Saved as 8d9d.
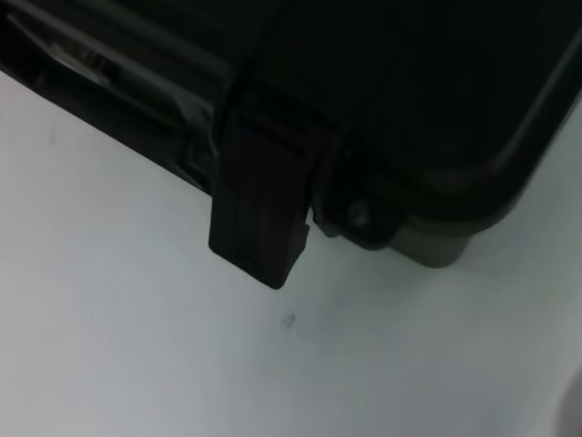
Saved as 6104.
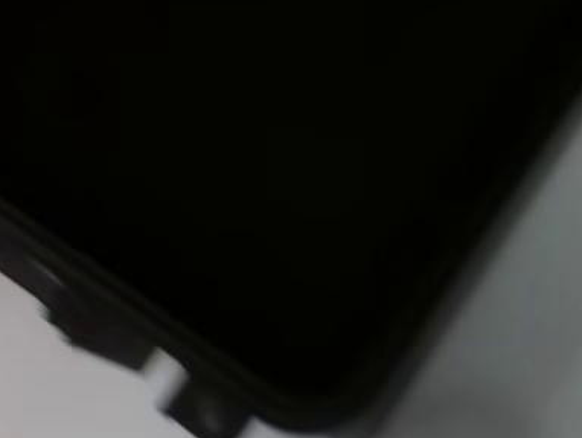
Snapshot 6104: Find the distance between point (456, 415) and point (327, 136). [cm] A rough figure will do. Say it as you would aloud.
Ten centimetres

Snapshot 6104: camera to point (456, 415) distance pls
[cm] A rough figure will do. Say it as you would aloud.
Twenty-nine centimetres

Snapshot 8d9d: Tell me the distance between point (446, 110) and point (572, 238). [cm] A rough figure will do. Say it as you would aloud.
Twelve centimetres

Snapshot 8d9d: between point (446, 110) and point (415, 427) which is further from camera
Point (415, 427)

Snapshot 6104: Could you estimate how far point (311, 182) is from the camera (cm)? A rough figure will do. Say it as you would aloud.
Thirty-one centimetres

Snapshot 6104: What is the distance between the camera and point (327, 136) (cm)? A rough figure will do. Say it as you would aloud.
Thirty-one centimetres

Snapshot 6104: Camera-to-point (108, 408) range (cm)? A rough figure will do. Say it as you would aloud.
Thirty-one centimetres

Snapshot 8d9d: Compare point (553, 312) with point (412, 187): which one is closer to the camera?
Point (412, 187)

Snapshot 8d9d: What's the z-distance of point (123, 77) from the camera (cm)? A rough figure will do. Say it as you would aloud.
Twenty-six centimetres

